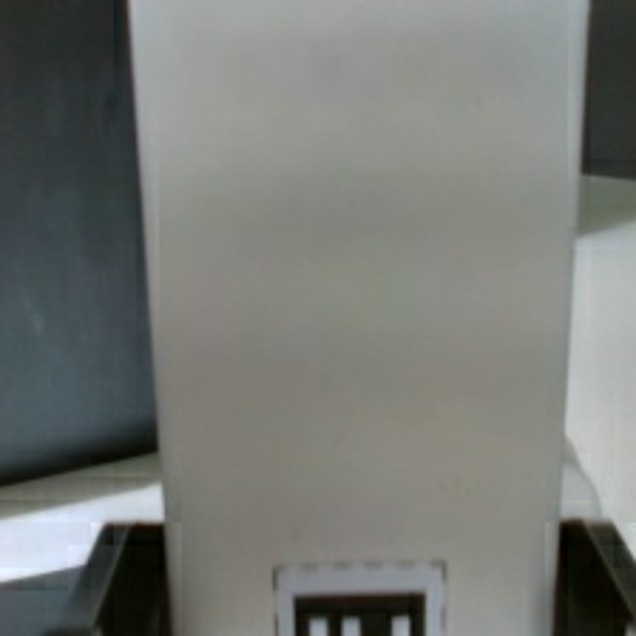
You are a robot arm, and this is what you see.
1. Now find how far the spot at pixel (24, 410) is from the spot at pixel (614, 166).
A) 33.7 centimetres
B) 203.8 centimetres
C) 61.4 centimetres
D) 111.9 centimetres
A
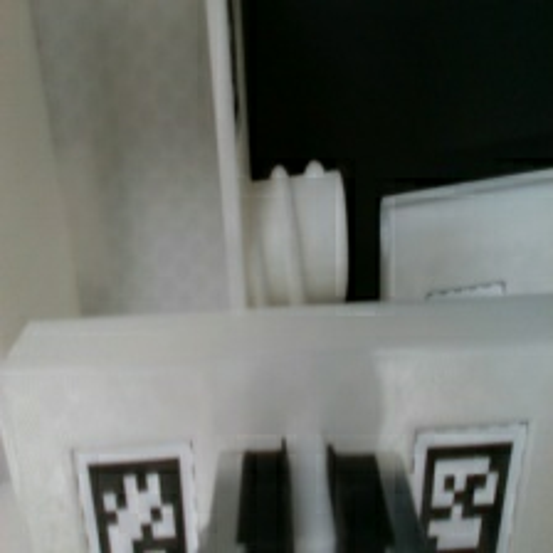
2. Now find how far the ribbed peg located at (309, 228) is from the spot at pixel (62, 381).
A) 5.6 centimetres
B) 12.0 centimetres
A
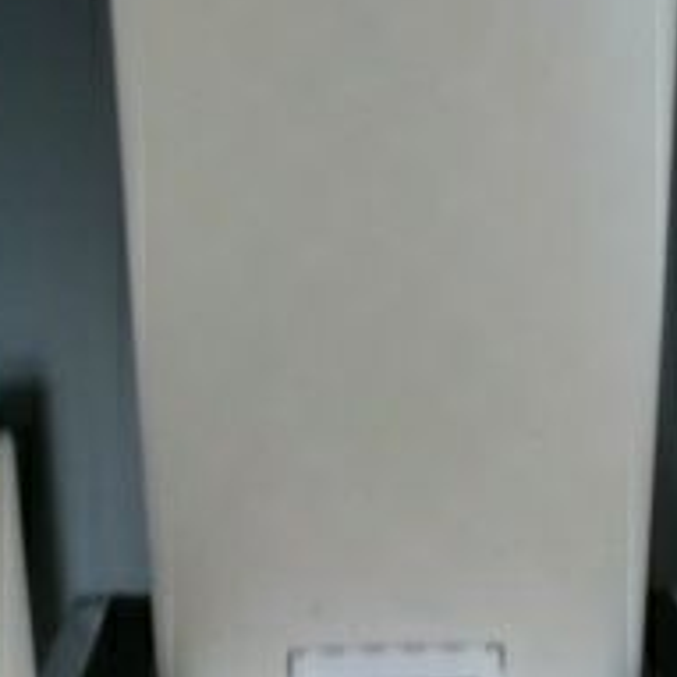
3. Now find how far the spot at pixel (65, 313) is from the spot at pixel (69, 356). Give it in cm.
1.0 centimetres
